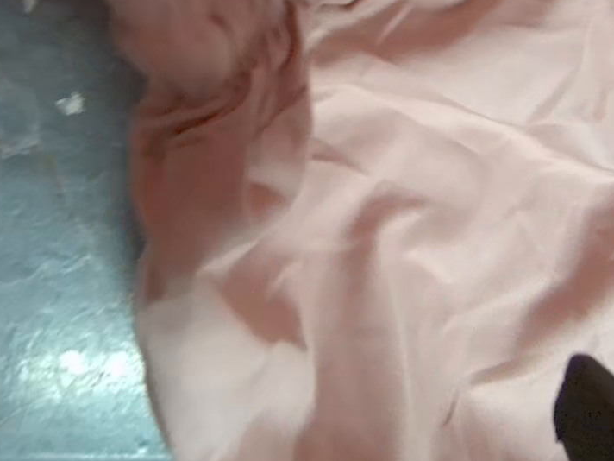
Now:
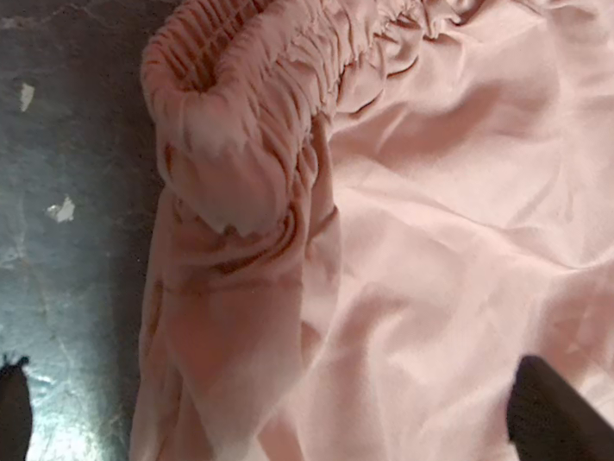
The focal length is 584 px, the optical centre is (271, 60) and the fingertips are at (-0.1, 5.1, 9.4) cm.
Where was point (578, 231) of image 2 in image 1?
[613, 131]
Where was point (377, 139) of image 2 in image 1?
[378, 34]
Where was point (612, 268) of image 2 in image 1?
out of view
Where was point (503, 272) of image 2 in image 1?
[536, 177]
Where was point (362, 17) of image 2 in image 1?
out of view
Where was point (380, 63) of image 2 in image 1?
out of view
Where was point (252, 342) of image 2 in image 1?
[192, 191]
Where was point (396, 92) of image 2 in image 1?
out of view
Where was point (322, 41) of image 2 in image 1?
out of view
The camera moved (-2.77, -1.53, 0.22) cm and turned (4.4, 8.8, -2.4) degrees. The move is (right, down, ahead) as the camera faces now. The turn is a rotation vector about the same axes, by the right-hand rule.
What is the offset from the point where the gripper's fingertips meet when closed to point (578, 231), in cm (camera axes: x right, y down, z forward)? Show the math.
In image 1: (613, 131)
Lens distortion: small
Without the rotation = (613, 131) rotated by (-4.4, -8.8, 2.4) degrees = (501, 182)
Parallax in x = 501 - 578 = -77 px
Pixels from centre = 501 - 271 = 230 px
Depth = (focal length · move right - pixels from centre · move ahead) / parallax = (584 · (-2.77) - 230 · 0.22) / (-77) = (-1617.68 - 50.6) / (-77) = -1668.28 / (-77) = 21.7 cm
Right of the camera ≈ 11.4 cm
Down from the camera ≈ 6.0 cm
Offset = (right, down, depth) - fingertips = (11.4, 6.0, 21.7) - (-0.1, 5.1, 9.4) = (11.5, 0.9, 12.3) cm
Between the fingers? no
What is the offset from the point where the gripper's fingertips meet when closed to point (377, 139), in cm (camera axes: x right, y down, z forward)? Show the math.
In image 1: (378, 34)
Lens distortion: small
Without the rotation = (378, 34) rotated by (-4.4, -8.8, 2.4) degrees = (287, 82)
Parallax in x = 287 - 377 = -90 px
Pixels from centre = 287 - 271 = 16 px
Depth = (focal length · move right - pixels from centre · move ahead) / parallax = (584 · (-2.77) - 16 · 0.22) / (-90) = (-1617.68 - 3.52) / (-90) = -1621.2 / (-90) = 18.0 cm
Right of the camera = (x - centre x) · depth / focal length = (377 - 271) · 18.0 / 584 = 3.3 cm
Down from the camera = (y - centre y) · depth / focal length = (139 - 60) · 18.0 / 584 = 2.4 cm
Offset = (right, down, depth) - fingertips = (3.3, 2.4, 18.0) - (-0.1, 5.1, 9.4) = (3.4, -2.7, 8.6) cm
Between the fingers? no
